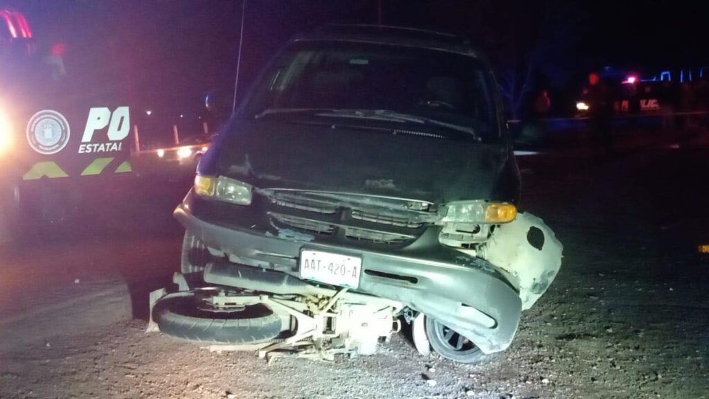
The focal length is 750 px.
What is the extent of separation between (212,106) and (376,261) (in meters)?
2.63

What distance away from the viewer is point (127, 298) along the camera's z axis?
18.2ft

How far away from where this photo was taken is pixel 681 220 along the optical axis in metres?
9.06

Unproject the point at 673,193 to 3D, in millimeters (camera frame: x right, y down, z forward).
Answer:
(4737, -87, 11086)

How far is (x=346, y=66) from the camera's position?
18.6 ft

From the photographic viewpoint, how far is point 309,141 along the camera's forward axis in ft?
14.9

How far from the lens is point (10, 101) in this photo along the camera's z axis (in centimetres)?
726

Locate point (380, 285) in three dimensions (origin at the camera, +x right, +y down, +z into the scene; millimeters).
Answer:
(136, 447, 3902)

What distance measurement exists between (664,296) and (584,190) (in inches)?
222

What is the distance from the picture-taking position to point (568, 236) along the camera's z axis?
809cm

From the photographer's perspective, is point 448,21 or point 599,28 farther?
point 599,28

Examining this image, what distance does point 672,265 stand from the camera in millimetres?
6988

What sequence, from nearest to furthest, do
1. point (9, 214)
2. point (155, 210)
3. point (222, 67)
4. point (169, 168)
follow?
point (9, 214) → point (155, 210) → point (169, 168) → point (222, 67)

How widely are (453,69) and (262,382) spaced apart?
2.79 metres

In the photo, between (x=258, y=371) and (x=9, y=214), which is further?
(x=9, y=214)

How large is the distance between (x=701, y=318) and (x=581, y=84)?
1376 inches

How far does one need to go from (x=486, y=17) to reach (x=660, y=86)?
27.7 ft

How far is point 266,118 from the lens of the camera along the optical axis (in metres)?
4.92

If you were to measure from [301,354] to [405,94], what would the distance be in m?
2.26

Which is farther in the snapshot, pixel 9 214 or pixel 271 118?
pixel 9 214

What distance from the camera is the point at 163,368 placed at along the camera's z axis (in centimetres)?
431

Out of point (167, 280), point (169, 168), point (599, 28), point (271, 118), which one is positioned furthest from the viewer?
point (599, 28)

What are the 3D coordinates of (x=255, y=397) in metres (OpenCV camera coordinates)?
(-0.53, 1.06, 3.99)
